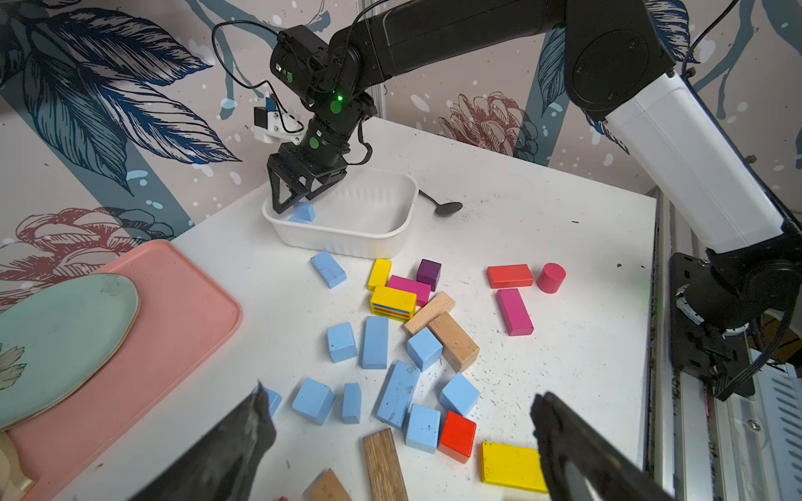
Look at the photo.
(1) What's the distance between the pink tray at column 190, row 315 and the light blue block at column 397, row 399 in meters? Digits only.
Solution: 0.309
(2) Length of the straight line joining the red block at column 458, row 435 and the white ribbed plastic tub at column 363, row 211 in meters? Digits only.
Solution: 0.376
(3) Looking at the red block at column 458, row 435, how wide is it in meters? Digits only.
Solution: 0.030
(4) Which one is less deep in the scene, the white ribbed plastic tub or the pink tray?
Solution: pink tray
